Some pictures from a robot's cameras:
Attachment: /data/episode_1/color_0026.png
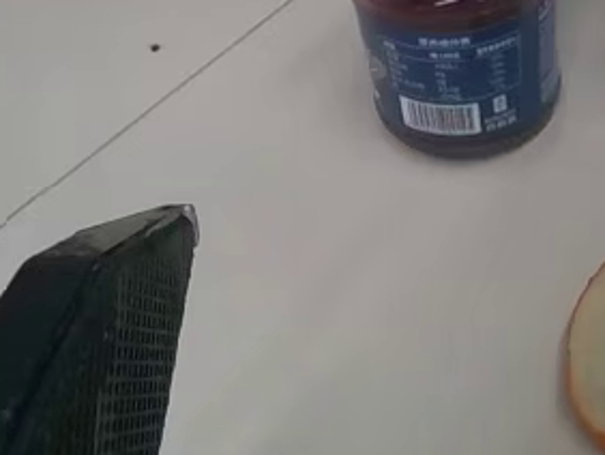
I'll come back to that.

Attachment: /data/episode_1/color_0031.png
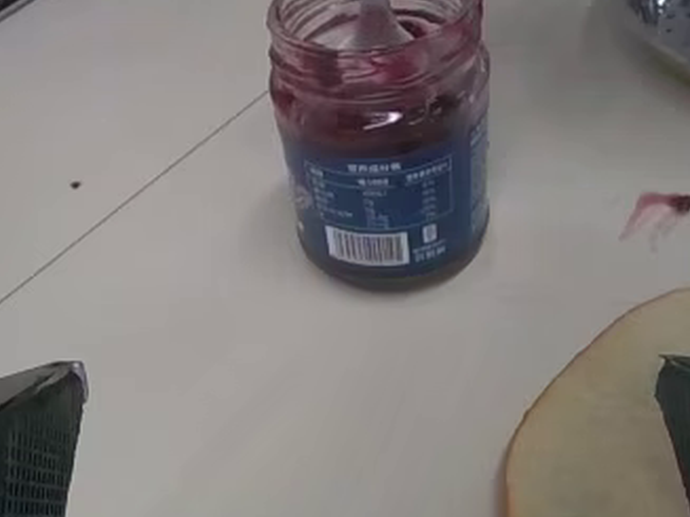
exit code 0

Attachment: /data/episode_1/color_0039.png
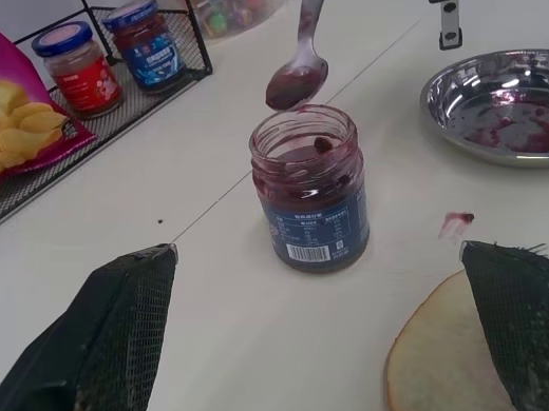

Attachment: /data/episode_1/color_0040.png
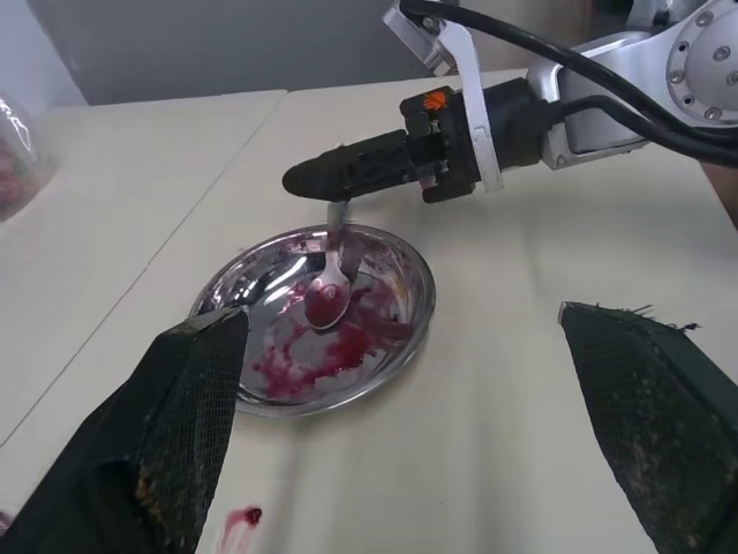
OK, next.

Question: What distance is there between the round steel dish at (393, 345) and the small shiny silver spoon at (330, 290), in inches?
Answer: 2.4 inches

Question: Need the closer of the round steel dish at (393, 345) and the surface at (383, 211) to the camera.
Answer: the round steel dish at (393, 345)

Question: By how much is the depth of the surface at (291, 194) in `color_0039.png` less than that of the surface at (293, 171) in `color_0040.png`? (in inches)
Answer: 2.2 inches

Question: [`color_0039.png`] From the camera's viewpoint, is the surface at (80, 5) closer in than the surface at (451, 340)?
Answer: no

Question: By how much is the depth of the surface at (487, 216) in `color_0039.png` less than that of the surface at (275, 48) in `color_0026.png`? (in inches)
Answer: 2.4 inches

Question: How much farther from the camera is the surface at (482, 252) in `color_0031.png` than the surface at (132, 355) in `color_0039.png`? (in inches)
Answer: 7.2 inches

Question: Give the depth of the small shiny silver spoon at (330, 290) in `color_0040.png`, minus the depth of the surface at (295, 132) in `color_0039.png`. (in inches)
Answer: 2.7 inches

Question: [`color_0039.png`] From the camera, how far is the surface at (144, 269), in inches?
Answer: 3.1 inches

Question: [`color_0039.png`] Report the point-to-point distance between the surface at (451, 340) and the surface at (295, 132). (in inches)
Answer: 4.8 inches

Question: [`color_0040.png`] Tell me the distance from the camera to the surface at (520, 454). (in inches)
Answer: 7.7 inches

